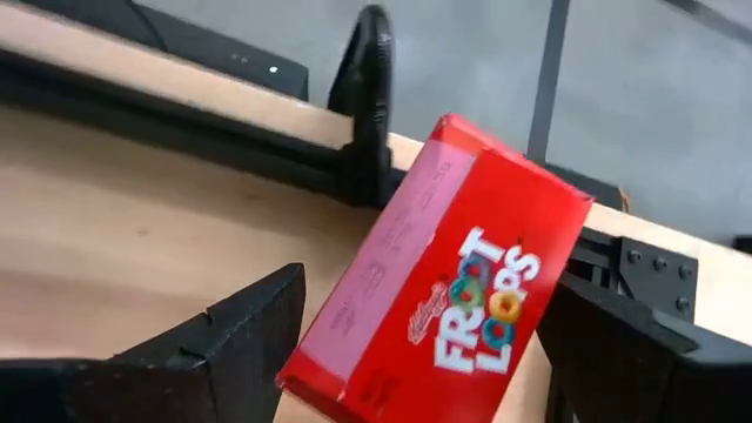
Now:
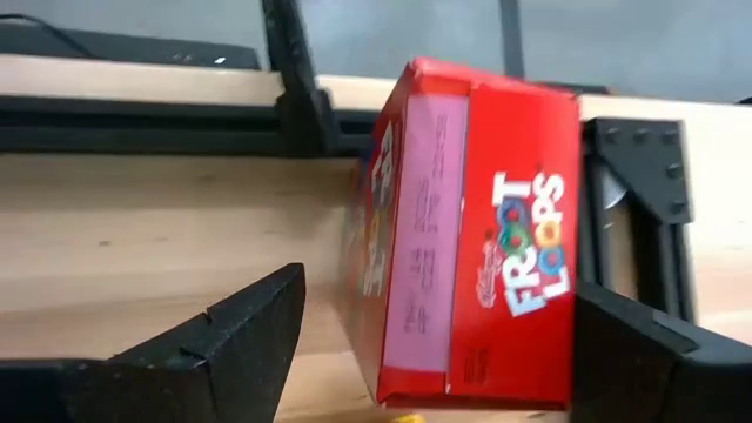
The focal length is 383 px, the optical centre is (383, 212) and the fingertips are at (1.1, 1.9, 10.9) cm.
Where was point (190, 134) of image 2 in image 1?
[255, 155]
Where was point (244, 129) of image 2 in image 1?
[305, 163]
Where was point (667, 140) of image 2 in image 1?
[684, 274]
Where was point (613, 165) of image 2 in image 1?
[627, 282]
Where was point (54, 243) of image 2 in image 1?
[95, 219]
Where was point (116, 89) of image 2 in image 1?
[199, 95]
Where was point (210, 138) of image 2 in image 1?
[272, 163]
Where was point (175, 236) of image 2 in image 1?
[208, 241]
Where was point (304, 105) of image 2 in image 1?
[369, 157]
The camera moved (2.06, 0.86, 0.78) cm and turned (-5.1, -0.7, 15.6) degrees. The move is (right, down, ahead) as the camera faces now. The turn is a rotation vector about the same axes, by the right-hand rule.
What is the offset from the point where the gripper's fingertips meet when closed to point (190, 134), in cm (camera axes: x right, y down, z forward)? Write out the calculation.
Same point in image 1: (255, 155)
Lens distortion: small
Corrected for the turn = (255, 155) rotated by (5.1, 0.7, -15.6) degrees = (243, 157)
Parallax in x = 243 - 190 = 53 px
Pixels from centre = 243 - 383 = -140 px
Depth = (focal length * move right - pixels from centre * move ahead) / parallax = (383 * 2.06 - (-140) * 0.78) / 53 = (788.98 - (-109.2)) / 53 = 898.18 / 53 = 16.9 cm
Right of the camera = (x - centre x) * depth / focal length = (190 - 383) * 16.9 / 383 = -8.5 cm
Down from the camera = (y - centre y) * depth / focal length = (134 - 212) * 16.9 / 383 = -3.4 cm
Offset = (right, down, depth) - fingertips = (-8.5, -3.4, 16.9) - (1.1, 1.9, 10.9) = (-9.6, -5.3, 6.0) cm
Between the fingers? no
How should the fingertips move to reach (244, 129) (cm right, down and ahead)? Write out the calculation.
Same point in image 1: (305, 163)
Lens distortion: small
Corrected for the turn = (305, 163) rotated by (5.1, 0.7, -15.6) degrees = (294, 151)
Parallax in x = 294 - 244 = 50 px
Pixels from centre = 294 - 383 = -89 px
Depth = (focal length * move right - pixels from centre * move ahead) / parallax = (383 * 2.06 - (-89) * 0.78) / 50 = (788.98 - (-69.42)) / 50 = 858.4 / 50 = 17.2 cm
Right of the camera = (x - centre x) * depth / focal length = (244 - 383) * 17.2 / 383 = -6.2 cm
Down from the camera = (y - centre y) * depth / focal length = (129 - 212) * 17.2 / 383 = -3.7 cm
Offset = (right, down, depth) - fingertips = (-6.2, -3.7, 17.2) - (1.1, 1.9, 10.9) = (-7.3, -5.6, 6.3) cm
Between the fingers? no
